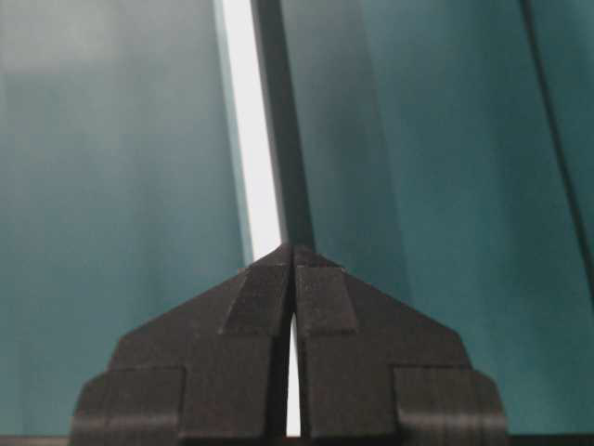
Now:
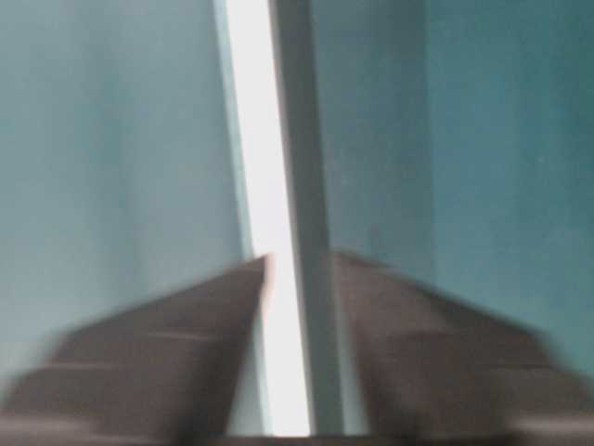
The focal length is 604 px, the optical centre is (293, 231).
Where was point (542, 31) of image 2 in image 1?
[478, 143]
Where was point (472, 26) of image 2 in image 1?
[426, 143]
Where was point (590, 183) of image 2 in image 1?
[537, 251]
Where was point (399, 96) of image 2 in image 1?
[377, 195]
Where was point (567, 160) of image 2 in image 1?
[515, 234]
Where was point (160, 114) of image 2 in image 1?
[194, 220]
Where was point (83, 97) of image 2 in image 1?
[137, 210]
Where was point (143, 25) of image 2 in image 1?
[185, 158]
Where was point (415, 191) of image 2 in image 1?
[397, 268]
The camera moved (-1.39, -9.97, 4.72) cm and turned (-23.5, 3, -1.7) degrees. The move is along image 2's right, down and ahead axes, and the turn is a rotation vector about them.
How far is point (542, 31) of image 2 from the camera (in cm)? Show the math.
Same point in image 1: (478, 143)
Lens distortion: small
Without the rotation = (478, 143) rotated by (23.5, -3, 1.7) degrees = (477, -133)
Shift in y = -133 - 31 = -164 px
Pixels from centre = -133 - 231 = -364 px
Depth = (focal length * move down - pixels from centre * move ahead) / shift = (604 * (-9.97) - (-364) * 4.72) / (-164) = (-6021.88 - (-1718.08)) / (-164) = -4303.8 / (-164) = 26.2 cm
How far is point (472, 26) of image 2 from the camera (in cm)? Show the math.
Same point in image 1: (426, 143)
Lens distortion: small
Without the rotation = (426, 143) rotated by (23.5, -3, 1.7) degrees = (418, -136)
Shift in y = -136 - 26 = -162 px
Pixels from centre = -136 - 231 = -367 px
Depth = (focal length * move down - pixels from centre * move ahead) / shift = (604 * (-9.97) - (-367) * 4.72) / (-162) = (-6021.88 - (-1732.24)) / (-162) = -4289.64 / (-162) = 26.5 cm
